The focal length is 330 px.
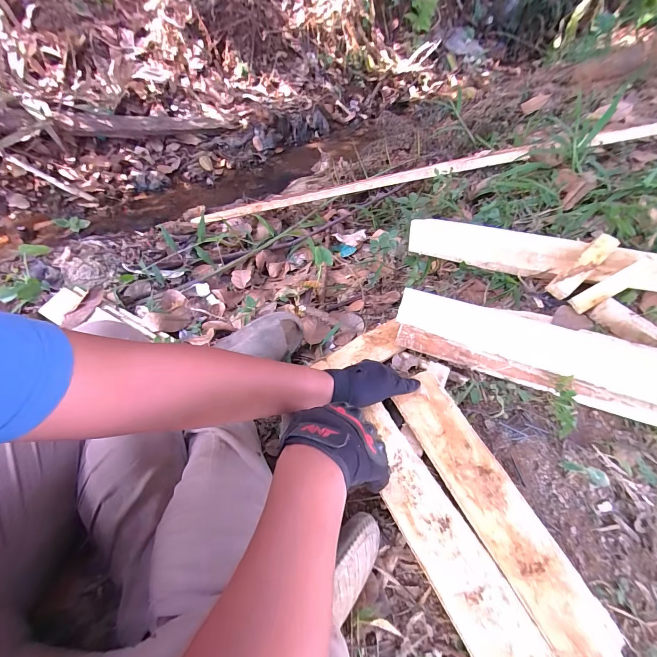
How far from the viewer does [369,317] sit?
32.60 inches

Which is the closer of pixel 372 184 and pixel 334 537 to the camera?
pixel 334 537

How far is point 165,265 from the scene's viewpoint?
995mm

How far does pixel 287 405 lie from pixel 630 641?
580 millimetres

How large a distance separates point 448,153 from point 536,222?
2.295 feet

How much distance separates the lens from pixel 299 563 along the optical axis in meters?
0.228

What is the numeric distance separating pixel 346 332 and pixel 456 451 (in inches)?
13.54

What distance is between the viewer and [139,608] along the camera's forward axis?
0.361 meters

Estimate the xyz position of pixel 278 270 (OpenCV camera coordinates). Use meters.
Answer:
(-0.169, -0.197, 1.129)

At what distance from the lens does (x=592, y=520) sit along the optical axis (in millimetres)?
522

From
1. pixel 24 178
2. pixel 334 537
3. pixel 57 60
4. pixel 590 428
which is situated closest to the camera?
pixel 334 537

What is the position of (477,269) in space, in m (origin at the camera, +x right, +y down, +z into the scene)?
(0.361, -0.144, 0.808)

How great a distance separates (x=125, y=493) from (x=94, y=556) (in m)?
0.118

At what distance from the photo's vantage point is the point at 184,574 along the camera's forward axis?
11.79 inches

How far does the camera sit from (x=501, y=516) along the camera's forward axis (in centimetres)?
45.0

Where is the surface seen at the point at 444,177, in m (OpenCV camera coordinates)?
(0.361, -0.467, 1.033)

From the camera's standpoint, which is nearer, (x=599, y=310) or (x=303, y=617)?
(x=303, y=617)

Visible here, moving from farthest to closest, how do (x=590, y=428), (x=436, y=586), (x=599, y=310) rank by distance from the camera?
(x=599, y=310) > (x=590, y=428) > (x=436, y=586)

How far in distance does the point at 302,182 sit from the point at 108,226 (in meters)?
0.926

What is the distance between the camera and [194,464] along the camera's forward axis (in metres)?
0.416

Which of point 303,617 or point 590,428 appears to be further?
point 590,428

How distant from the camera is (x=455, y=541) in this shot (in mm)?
427

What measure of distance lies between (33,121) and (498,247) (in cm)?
195.1
